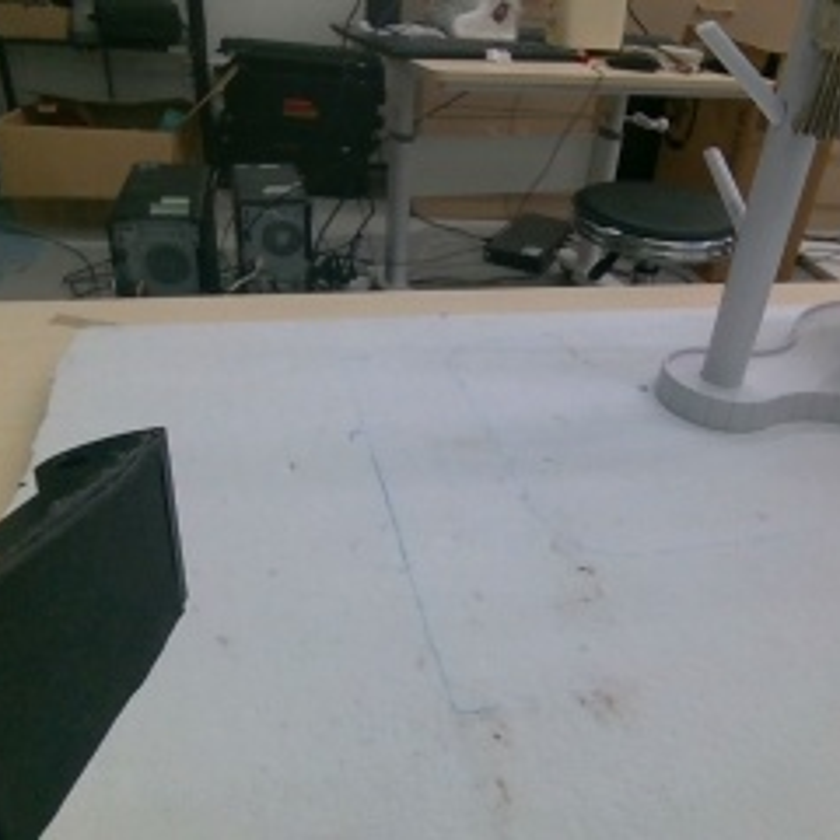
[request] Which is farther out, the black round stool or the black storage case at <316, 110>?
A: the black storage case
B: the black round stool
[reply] A
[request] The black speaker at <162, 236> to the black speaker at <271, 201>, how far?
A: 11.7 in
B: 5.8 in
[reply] A
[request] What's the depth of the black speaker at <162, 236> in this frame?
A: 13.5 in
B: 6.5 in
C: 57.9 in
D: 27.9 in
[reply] C
